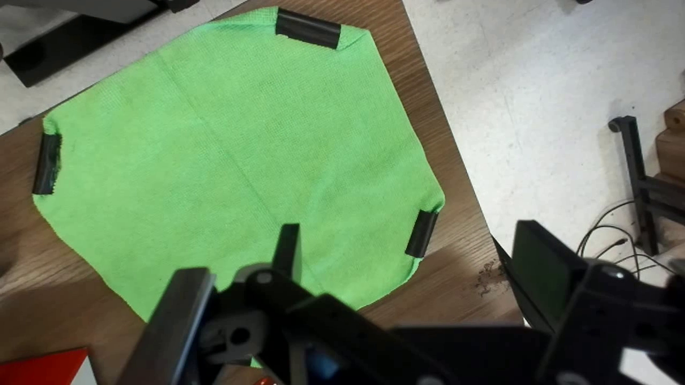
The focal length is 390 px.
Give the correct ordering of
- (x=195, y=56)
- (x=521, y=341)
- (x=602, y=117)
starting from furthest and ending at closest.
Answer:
(x=602, y=117), (x=195, y=56), (x=521, y=341)

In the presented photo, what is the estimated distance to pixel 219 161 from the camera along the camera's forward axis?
0.33 m

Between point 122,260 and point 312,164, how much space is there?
0.18m

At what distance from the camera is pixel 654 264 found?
1550mm

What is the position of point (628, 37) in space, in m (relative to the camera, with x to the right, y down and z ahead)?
(0.892, -0.491, 1.232)

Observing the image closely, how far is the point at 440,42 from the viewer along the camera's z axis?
1094 millimetres

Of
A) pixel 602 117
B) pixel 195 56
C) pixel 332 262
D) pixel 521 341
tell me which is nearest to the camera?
pixel 521 341

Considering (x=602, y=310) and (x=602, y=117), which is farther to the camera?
(x=602, y=117)

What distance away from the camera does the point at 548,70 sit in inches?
47.15

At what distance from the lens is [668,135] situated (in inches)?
52.81

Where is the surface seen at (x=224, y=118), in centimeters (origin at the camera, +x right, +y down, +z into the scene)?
(-9.7, -6.1, 32.1)

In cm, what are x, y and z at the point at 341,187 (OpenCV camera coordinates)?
(-0.1, -0.6, 36.1)

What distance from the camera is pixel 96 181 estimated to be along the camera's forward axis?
319mm

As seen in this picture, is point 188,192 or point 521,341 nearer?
point 521,341

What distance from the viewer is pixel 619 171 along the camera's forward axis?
1.40 metres

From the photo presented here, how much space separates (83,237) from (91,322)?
0.282ft

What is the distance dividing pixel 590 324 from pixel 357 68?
0.28 m

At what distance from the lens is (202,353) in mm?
94

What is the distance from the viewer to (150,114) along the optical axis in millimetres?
311

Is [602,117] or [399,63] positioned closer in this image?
[399,63]

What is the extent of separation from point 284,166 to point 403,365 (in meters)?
0.28

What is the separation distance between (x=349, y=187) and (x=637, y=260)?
5.447 feet

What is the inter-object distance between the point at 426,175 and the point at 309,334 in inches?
12.06
